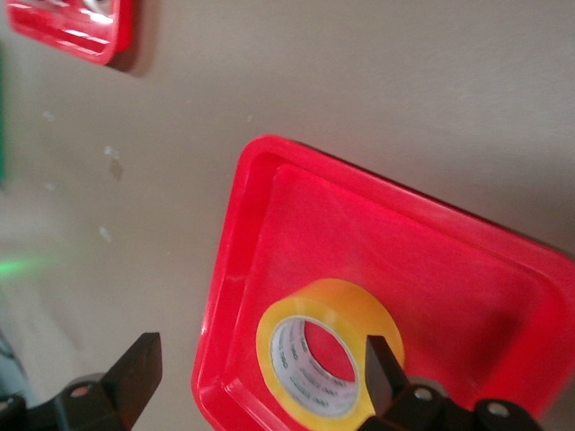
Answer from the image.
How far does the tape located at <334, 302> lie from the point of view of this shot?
26 cm
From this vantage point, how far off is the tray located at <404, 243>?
26 cm
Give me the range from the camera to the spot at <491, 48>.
21 cm
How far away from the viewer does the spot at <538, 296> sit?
21 cm
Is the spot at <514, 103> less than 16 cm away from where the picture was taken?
Nope
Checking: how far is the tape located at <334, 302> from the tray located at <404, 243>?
7 cm
